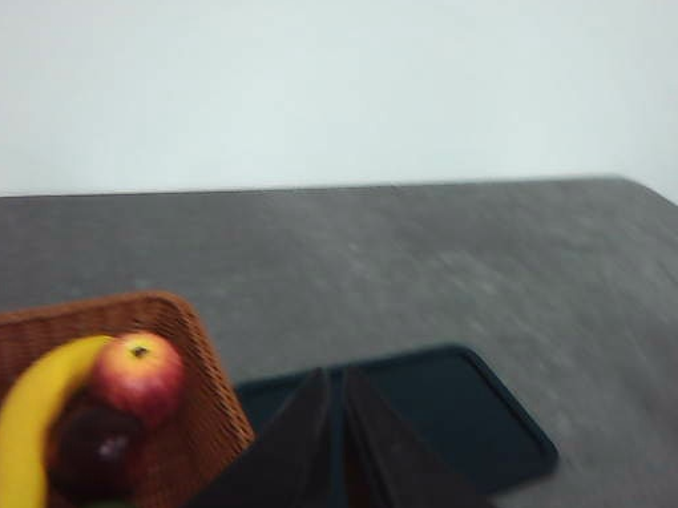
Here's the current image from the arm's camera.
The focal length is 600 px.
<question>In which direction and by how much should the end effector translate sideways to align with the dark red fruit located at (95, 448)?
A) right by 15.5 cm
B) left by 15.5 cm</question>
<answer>B) left by 15.5 cm</answer>
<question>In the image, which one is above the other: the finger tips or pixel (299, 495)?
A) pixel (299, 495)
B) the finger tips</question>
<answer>B) the finger tips</answer>
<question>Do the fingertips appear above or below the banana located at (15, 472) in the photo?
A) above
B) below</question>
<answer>A) above</answer>
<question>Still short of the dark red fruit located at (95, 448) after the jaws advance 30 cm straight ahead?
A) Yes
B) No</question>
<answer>B) No</answer>
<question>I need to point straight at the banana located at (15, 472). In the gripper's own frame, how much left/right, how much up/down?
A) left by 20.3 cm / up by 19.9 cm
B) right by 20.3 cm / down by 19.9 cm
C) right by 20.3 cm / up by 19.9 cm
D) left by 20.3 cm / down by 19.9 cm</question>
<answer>D) left by 20.3 cm / down by 19.9 cm</answer>
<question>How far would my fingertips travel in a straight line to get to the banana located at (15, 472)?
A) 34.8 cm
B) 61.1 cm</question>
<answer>A) 34.8 cm</answer>
